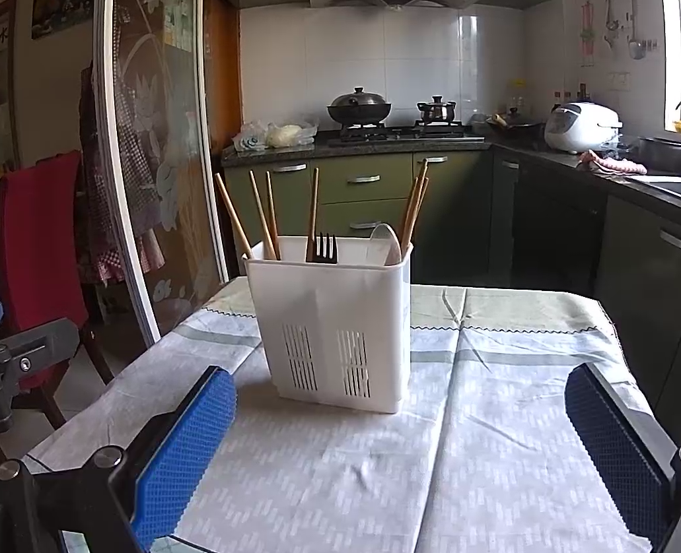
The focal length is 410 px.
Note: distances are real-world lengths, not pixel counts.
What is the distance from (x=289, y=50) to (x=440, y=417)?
222.1 cm

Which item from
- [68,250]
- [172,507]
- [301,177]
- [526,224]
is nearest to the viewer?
[172,507]

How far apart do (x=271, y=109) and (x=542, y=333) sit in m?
2.09

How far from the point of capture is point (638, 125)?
4.322ft

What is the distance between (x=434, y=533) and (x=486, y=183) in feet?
5.96

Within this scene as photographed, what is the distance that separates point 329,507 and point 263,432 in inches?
4.33

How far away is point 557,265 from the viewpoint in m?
1.30

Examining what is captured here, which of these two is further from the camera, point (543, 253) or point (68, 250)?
point (543, 253)

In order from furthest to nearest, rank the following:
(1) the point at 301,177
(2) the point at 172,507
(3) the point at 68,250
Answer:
(1) the point at 301,177 > (3) the point at 68,250 > (2) the point at 172,507

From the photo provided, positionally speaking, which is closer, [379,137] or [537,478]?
[537,478]

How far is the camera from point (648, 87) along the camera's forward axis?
1.20 m

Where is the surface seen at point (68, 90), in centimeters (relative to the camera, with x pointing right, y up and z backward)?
(-187.5, 119.1, -206.4)

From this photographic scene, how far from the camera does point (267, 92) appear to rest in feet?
6.97

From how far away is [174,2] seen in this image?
1097 mm

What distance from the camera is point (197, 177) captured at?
152.0 cm

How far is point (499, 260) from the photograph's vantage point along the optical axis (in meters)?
1.88

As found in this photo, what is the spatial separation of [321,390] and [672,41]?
1802mm

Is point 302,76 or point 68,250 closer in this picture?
point 68,250

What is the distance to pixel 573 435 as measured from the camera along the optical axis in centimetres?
30.8

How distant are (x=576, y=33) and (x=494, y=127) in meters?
0.72

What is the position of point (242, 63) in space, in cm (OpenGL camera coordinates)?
(-59.7, 120.1, -205.6)

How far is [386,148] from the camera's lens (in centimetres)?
176.2

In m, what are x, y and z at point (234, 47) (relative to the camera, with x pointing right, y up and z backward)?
(-0.631, 1.254, -1.956)
